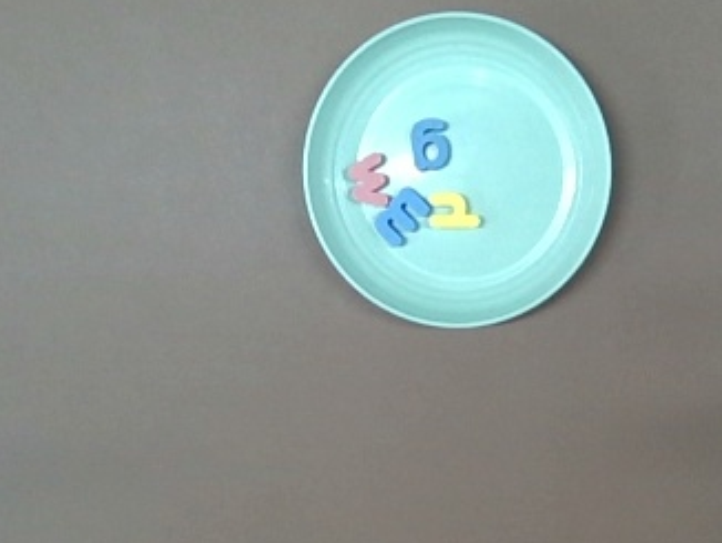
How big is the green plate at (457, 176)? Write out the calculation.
True size: about 19.9 cm
Opposite edges: (457, 14), (457, 326)
Size in the image = 326 - 14 = 312 px
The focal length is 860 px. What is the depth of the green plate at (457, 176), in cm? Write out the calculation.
Depth = focal length * true size / size in the image = 860 * 19.9 / 312 = 54.9 cm
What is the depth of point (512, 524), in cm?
61.4
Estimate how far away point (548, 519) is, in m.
0.611
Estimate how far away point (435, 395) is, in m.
0.603
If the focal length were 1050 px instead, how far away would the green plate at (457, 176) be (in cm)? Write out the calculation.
Depth = focal length * true size / size in the image = 1050 * 19.9 / 312 = 67.0 cm
